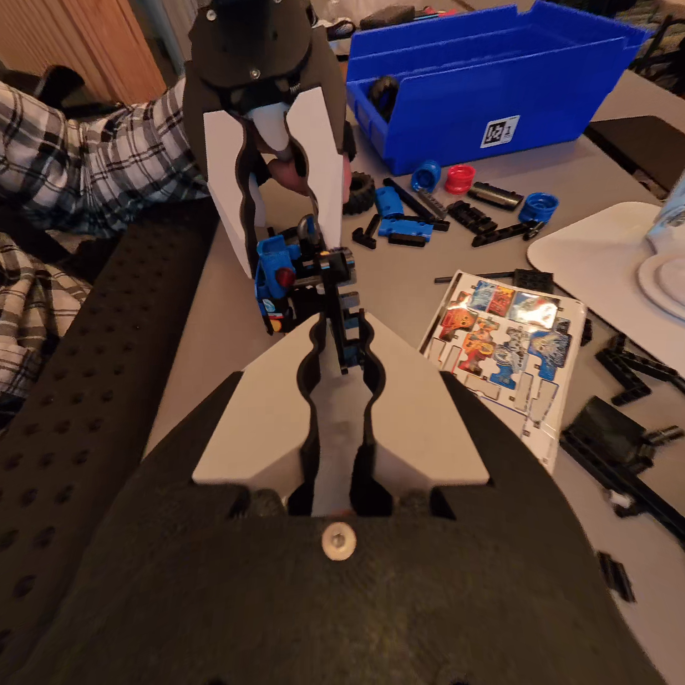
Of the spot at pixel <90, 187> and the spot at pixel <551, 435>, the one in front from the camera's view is the spot at pixel <551, 435>.
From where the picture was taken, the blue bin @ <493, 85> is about 31 centimeters away.
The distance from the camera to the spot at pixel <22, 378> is 22 centimeters.
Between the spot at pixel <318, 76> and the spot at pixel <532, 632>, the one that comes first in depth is the spot at pixel <532, 632>.
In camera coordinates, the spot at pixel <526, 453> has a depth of 7 centimeters.
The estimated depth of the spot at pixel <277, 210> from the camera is 36 centimeters.
